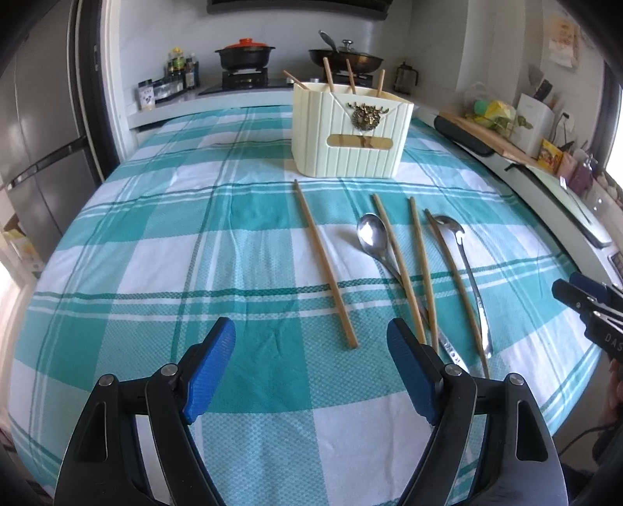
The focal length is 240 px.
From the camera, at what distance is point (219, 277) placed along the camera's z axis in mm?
196

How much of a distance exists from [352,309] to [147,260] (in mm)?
201

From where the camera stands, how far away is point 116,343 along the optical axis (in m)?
0.14

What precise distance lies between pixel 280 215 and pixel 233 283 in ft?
0.33

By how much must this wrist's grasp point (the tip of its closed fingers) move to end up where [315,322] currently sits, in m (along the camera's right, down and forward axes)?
(0.005, 0.013, 0.042)

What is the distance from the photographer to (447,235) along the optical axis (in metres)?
0.26

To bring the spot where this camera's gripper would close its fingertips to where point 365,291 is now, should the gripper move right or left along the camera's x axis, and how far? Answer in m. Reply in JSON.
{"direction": "right", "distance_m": 0.046}

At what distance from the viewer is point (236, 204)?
0.885ft

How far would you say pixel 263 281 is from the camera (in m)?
0.20

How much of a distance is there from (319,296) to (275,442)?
115 mm

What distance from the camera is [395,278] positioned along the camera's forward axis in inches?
8.18

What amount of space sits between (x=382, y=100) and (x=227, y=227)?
24.4cm

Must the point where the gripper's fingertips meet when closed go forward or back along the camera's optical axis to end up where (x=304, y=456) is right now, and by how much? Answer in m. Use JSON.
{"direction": "back", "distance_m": 0.025}

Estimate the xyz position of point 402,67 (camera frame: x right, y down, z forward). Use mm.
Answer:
(486, -992, 888)

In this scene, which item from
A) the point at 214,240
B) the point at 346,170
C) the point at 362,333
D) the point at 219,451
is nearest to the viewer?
the point at 219,451

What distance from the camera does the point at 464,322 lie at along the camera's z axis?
0.577 ft

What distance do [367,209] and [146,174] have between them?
363 mm

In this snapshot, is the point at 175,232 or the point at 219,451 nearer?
the point at 219,451

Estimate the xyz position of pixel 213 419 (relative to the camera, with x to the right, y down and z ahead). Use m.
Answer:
(-0.060, 0.101, 0.117)

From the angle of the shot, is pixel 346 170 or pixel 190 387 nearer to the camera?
pixel 190 387

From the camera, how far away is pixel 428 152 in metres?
0.45

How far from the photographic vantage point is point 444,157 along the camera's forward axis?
1.469ft

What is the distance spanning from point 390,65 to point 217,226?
1.36 m

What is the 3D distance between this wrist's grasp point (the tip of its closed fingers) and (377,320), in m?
0.07

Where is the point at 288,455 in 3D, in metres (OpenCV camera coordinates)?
(-0.012, 0.116, 0.105)

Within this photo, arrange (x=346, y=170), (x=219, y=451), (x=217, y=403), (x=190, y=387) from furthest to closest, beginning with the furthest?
1. (x=346, y=170)
2. (x=217, y=403)
3. (x=219, y=451)
4. (x=190, y=387)

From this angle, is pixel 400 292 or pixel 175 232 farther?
pixel 175 232
